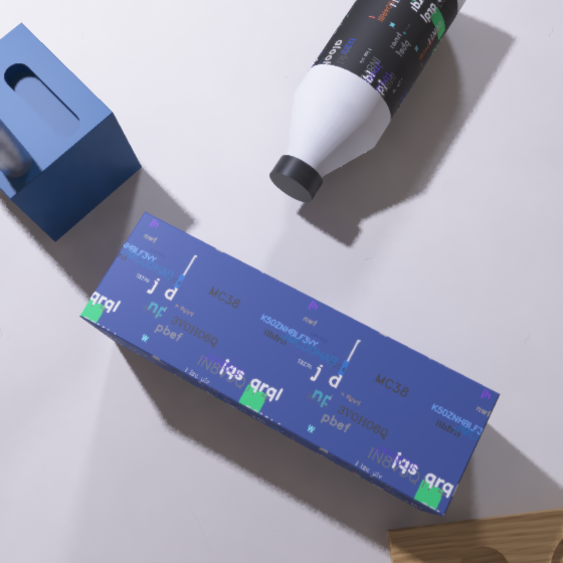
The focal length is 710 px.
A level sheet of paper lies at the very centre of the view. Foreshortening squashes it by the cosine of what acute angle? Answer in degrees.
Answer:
16°
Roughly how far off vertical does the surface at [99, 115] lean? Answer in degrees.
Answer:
89°
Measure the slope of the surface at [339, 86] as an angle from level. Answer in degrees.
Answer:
2°
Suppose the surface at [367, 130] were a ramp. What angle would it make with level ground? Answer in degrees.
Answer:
62°
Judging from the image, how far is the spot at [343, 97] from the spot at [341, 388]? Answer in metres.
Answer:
0.169m
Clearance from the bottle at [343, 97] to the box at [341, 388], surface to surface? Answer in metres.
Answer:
0.062m
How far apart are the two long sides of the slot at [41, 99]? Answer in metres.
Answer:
0.016m
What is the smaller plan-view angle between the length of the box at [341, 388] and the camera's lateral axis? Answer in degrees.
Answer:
28°
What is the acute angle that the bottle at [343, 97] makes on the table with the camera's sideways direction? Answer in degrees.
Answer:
59°
